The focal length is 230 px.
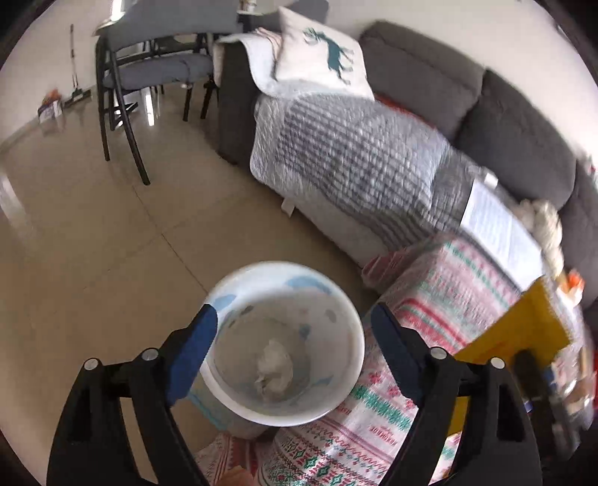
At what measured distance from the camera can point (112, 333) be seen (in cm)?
43.2

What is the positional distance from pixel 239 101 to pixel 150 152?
54.5 cm

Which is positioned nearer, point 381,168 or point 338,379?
point 338,379

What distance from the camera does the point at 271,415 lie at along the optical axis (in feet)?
0.59

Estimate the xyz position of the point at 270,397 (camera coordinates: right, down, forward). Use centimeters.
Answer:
(-3.7, 22.7, 29.5)

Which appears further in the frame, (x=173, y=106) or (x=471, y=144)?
(x=173, y=106)

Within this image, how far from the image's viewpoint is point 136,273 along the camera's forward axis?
1.768ft

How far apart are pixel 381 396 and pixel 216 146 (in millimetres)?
1069

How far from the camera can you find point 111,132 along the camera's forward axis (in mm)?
938

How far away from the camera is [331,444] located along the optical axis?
0.16 m

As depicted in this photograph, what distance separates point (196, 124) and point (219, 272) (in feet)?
3.06

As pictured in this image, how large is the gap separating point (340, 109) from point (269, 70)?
0.853 ft

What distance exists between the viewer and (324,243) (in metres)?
0.71

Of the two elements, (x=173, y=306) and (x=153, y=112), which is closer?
(x=173, y=306)

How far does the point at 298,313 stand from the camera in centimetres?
34.8

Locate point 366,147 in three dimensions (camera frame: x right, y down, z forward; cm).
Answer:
(16.0, -22.2, 45.9)

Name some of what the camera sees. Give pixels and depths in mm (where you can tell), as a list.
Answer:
- crumpled paper (274, 369): 321 mm
- white bin (351, 359): 238 mm
- floor (93, 243)

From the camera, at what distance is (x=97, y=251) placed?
21.31 inches
